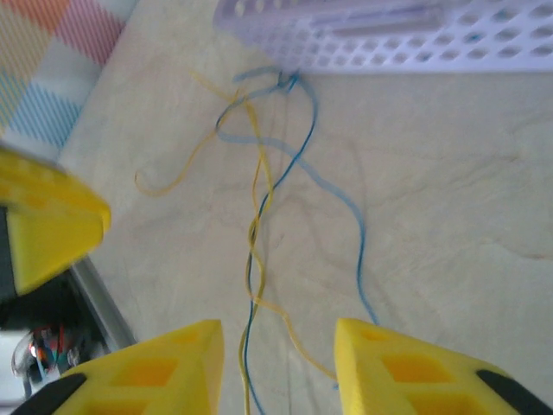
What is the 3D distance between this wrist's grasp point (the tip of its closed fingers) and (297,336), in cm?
14.9

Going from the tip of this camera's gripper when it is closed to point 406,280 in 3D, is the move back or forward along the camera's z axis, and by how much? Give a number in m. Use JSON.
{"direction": "forward", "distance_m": 0.107}

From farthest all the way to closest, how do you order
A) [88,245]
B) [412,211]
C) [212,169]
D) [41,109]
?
1. [41,109]
2. [212,169]
3. [412,211]
4. [88,245]

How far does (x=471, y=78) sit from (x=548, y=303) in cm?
13.6

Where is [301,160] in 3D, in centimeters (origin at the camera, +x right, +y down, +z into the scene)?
(2.3, -3.8, 27.1)

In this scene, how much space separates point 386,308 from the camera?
7.96 inches

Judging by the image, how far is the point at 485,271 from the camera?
17.8 centimetres

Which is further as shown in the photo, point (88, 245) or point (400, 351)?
point (88, 245)

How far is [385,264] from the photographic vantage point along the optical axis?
0.210 m

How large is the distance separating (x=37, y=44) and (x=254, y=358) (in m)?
0.615

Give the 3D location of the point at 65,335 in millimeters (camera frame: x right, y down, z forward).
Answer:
(-247, 151, 401)

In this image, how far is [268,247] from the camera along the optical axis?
26.7 cm

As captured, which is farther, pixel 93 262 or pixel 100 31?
pixel 100 31

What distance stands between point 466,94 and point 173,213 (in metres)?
0.276

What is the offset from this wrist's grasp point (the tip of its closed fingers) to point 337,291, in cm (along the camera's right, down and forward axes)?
(4.1, 2.0, 13.1)

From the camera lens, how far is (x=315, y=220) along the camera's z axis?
248 mm

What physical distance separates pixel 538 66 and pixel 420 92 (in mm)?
63

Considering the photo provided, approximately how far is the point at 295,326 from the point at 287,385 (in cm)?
3.8

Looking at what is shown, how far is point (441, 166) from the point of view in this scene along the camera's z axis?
0.206 meters

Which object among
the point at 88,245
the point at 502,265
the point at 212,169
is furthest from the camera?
the point at 212,169

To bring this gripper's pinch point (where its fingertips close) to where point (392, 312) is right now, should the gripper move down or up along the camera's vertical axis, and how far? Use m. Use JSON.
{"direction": "down", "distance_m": 0.026}

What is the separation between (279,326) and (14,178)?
180 millimetres

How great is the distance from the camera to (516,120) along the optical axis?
0.188 m

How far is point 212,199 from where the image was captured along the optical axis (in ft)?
1.058

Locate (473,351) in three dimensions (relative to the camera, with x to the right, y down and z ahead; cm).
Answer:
(10.2, 7.3, 17.2)

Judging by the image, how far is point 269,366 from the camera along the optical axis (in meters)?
0.238

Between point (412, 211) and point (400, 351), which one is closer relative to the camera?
point (400, 351)
